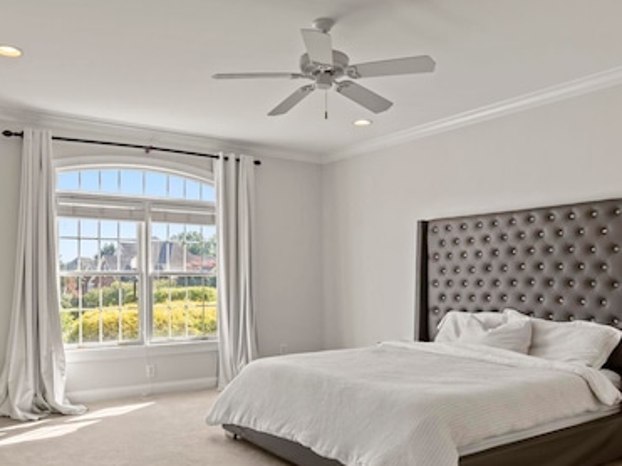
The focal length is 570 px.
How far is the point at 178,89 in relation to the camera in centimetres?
434

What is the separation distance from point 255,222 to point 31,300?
2.38 meters

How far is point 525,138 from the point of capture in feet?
15.2

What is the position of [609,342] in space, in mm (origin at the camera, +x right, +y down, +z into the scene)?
(1959, 726, 3721)

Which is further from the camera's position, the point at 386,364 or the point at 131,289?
the point at 131,289

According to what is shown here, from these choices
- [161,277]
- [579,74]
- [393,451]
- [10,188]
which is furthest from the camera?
[161,277]

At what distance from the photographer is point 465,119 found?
16.6ft

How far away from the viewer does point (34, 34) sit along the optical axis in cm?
337

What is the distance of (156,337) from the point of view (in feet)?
18.7

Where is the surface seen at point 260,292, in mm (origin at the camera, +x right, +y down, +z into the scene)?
(-556, 662, 6215)

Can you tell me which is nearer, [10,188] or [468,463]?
[468,463]

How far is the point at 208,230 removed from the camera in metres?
6.13

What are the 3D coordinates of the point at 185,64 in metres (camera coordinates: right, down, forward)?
(-0.84, -1.11, 3.83)

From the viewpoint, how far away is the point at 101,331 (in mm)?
5391

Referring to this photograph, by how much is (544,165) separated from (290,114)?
83.4 inches

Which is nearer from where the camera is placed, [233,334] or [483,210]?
[483,210]

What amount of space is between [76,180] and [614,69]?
455cm

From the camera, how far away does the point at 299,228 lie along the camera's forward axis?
6563mm

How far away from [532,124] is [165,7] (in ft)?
9.74

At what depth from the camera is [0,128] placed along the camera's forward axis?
4.91m

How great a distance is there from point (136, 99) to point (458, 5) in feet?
8.75

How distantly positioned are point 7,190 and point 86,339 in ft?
4.98

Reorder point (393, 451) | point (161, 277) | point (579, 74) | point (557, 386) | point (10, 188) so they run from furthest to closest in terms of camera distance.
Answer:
point (161, 277) → point (10, 188) → point (579, 74) → point (557, 386) → point (393, 451)
